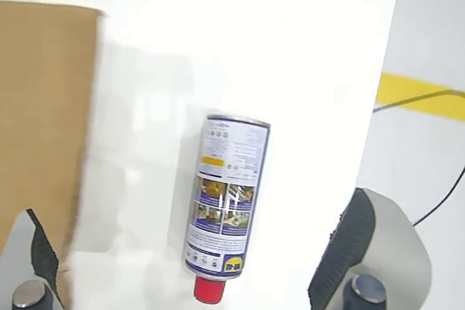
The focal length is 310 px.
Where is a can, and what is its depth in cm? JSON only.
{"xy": [233, 143], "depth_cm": 29.0}
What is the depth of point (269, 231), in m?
0.37
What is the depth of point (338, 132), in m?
0.36
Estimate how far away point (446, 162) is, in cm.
100.6
